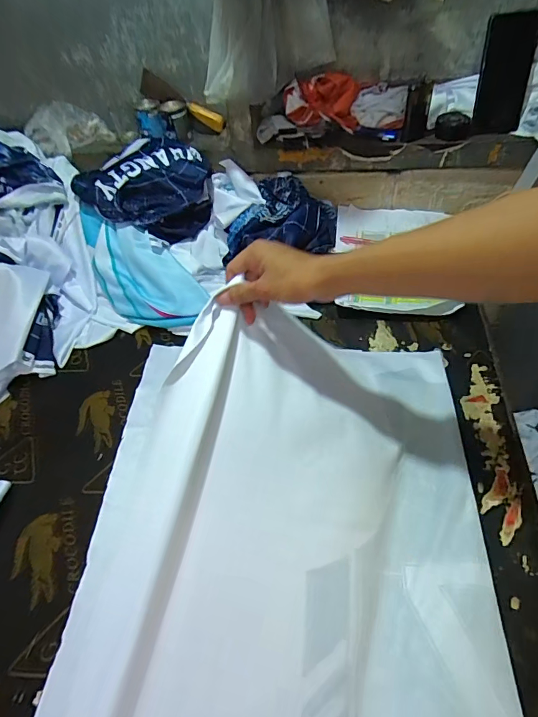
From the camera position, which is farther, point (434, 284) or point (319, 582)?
point (319, 582)

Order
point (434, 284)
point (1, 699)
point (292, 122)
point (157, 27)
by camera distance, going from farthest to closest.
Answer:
point (292, 122)
point (157, 27)
point (1, 699)
point (434, 284)

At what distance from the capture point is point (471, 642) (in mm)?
405

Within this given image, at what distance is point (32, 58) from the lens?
77.1cm

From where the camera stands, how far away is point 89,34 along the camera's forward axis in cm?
72.5

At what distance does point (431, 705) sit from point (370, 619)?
81 millimetres

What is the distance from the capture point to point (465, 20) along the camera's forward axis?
672 millimetres

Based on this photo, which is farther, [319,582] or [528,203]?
[319,582]

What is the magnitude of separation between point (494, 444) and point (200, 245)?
57.9cm

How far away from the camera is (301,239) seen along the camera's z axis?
0.786 m

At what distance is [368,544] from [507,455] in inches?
9.09

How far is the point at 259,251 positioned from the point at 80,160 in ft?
1.869

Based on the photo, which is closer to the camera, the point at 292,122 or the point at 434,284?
the point at 434,284

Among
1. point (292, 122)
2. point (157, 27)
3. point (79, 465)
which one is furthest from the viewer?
point (292, 122)

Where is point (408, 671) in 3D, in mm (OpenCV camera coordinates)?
(133, 299, 399)

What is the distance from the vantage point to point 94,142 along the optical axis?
82.7 centimetres

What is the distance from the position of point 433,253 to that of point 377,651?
1.273ft

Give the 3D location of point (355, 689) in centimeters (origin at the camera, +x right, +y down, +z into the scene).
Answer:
(8.1, 31.1, 39.2)

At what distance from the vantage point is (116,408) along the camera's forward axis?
652 millimetres

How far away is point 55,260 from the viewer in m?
0.746

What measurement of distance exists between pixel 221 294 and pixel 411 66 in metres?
0.592

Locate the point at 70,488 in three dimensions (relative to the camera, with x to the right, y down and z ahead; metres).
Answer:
(-0.271, 0.178, 0.570)

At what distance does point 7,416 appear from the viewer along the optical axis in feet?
2.153
